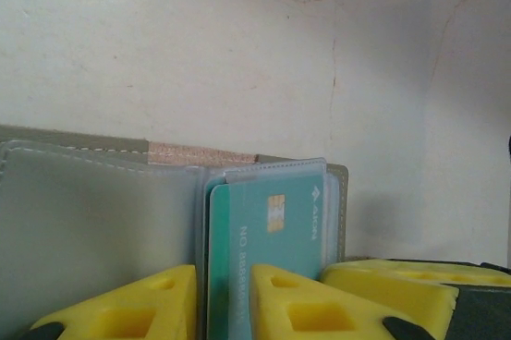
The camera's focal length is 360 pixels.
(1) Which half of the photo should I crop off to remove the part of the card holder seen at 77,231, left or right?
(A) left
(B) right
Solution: (A) left
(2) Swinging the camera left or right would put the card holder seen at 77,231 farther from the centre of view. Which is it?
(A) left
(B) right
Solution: (B) right
